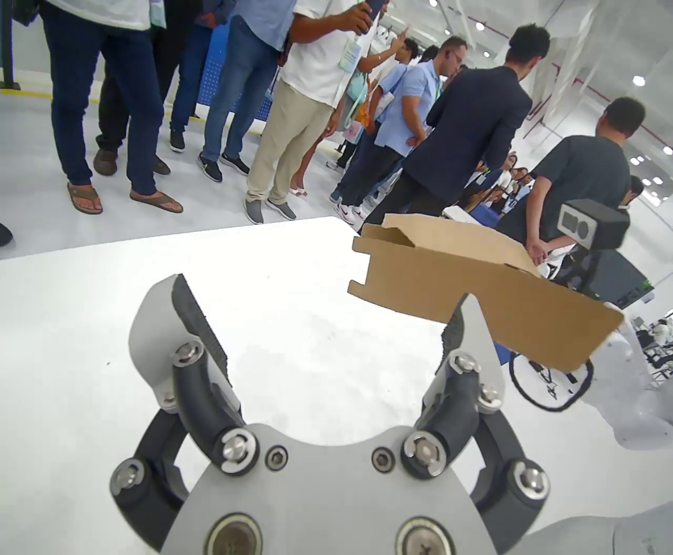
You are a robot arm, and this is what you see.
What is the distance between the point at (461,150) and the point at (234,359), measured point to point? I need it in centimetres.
161.6 cm
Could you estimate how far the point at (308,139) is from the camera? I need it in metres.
1.683 m
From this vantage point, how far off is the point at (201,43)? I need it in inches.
63.4 in
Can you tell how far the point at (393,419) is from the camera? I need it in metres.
0.412 m
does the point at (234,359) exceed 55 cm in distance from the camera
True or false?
false
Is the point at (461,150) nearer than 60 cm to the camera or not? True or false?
false
